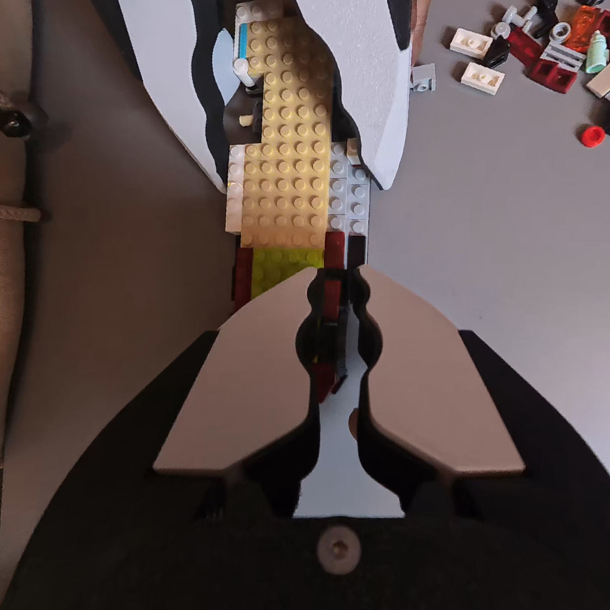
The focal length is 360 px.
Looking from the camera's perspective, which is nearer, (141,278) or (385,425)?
(385,425)

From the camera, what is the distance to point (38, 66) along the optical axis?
23.3 centimetres

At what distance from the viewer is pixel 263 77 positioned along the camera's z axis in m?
0.169

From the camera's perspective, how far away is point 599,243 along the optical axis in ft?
0.454

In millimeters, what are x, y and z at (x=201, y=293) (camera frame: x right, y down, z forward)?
(-53, -7, 199)

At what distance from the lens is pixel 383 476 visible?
0.241ft

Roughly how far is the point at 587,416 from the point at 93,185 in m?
0.276

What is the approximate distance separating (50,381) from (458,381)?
239 mm

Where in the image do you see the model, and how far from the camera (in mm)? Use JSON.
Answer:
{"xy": [281, 189], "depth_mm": 161}

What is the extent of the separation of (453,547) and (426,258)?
0.428 ft

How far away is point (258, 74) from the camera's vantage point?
0.545 ft

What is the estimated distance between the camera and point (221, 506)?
6.5 cm

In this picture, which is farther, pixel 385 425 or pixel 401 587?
pixel 385 425

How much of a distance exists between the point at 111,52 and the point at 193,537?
25.8 centimetres

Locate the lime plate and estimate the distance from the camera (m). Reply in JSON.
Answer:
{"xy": [281, 264], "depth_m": 0.160}

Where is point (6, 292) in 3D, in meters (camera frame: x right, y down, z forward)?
(-0.156, -0.008, 0.210)

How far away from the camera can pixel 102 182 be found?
8.62 inches

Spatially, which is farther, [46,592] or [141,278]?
[141,278]

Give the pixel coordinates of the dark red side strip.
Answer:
[330,297]

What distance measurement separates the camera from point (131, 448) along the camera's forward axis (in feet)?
0.233
